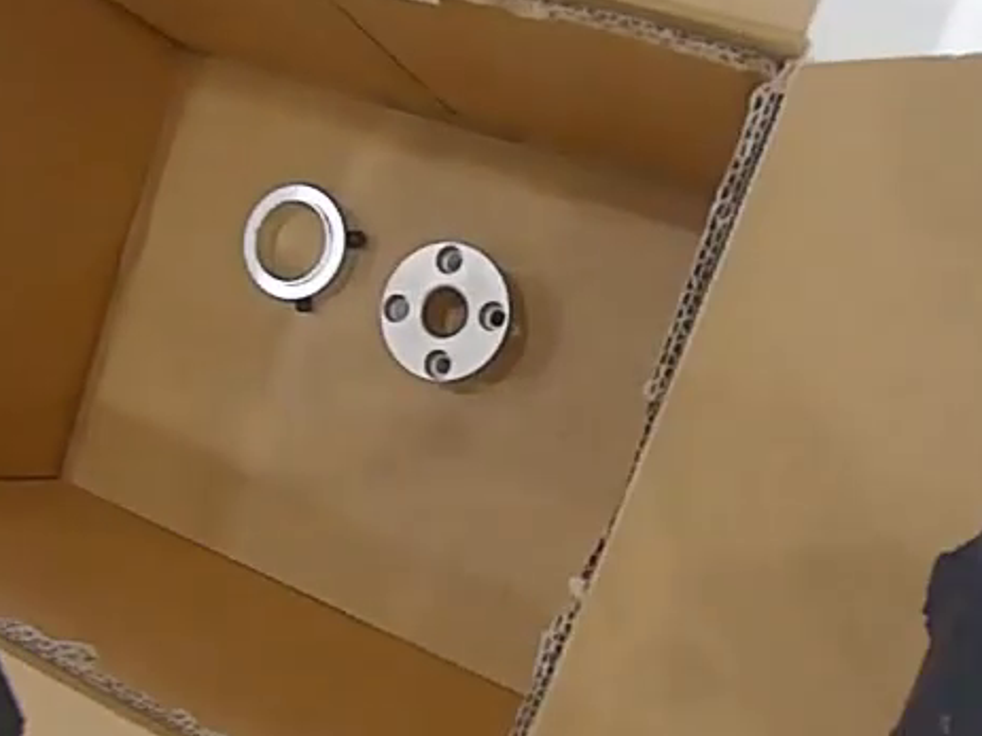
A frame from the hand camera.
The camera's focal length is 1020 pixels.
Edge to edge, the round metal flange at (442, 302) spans 6 centimeters.
